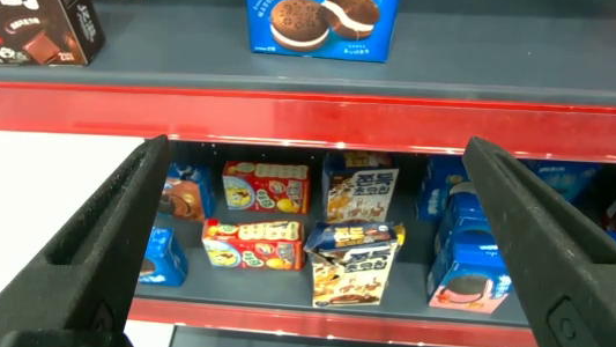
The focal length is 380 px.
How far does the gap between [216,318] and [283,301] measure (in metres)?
0.112

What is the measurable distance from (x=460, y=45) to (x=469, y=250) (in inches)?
11.40

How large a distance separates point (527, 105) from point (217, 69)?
22.4 cm

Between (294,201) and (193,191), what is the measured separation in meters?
0.172

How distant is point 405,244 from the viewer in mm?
650

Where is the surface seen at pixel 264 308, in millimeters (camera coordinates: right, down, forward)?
(-68, 206, 575)

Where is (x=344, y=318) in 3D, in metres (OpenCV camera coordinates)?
(0.055, 0.219, 0.575)

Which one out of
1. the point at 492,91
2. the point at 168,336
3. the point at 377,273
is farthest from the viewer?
the point at 168,336

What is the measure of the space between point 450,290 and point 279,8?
1.470 ft

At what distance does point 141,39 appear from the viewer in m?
0.314

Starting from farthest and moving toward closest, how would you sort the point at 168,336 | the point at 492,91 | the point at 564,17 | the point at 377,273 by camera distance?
the point at 168,336, the point at 377,273, the point at 564,17, the point at 492,91

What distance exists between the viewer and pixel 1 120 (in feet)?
0.940

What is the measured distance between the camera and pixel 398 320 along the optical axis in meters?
0.576

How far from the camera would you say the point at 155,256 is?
1.759 ft

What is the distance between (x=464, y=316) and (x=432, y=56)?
42.9cm

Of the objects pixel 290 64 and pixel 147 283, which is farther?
pixel 147 283

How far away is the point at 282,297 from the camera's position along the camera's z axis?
22.89 inches

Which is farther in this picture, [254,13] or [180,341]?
[180,341]

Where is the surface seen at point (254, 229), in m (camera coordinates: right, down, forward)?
(-0.080, 0.083, 0.561)

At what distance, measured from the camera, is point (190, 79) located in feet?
0.890

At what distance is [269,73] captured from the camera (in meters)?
0.281

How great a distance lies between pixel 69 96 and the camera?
0.904ft

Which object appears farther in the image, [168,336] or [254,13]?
[168,336]
